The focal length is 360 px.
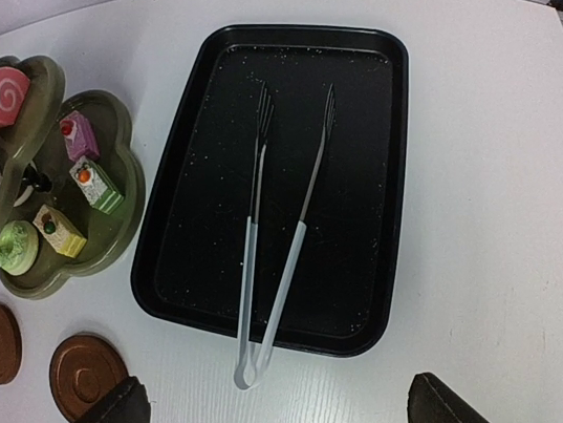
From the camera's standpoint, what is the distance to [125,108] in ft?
1.351

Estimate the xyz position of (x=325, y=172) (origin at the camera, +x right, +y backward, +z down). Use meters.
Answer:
(0.043, -0.350, -0.038)

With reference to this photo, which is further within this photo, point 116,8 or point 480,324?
point 116,8

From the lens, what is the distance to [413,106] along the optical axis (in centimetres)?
35.8

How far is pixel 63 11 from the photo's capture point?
1.788 feet

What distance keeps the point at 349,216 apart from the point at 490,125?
0.189 metres

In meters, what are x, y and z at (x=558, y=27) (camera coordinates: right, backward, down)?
(0.393, -0.361, -0.262)

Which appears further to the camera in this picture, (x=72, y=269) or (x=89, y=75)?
(x=89, y=75)

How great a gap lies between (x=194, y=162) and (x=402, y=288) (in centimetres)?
24.5

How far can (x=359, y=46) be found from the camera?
38.3cm

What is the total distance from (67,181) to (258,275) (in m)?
0.273

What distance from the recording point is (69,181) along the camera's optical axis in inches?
15.57

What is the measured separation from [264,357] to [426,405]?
19.8 centimetres

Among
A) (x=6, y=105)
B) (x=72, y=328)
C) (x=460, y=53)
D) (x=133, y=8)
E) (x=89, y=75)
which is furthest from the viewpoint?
(x=133, y=8)

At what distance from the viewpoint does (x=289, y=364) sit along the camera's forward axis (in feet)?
0.994

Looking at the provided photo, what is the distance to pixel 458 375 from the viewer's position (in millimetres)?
275

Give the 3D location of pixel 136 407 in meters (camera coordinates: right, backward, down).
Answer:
(-0.043, -0.090, 0.058)

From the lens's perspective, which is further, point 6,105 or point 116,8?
point 116,8

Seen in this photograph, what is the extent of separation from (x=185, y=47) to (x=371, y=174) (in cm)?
29.7

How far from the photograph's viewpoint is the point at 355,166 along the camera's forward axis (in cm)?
34.7

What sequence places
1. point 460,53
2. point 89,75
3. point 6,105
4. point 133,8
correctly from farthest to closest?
point 133,8
point 89,75
point 460,53
point 6,105

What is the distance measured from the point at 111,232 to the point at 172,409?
19.7 cm

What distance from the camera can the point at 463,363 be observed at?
0.277m
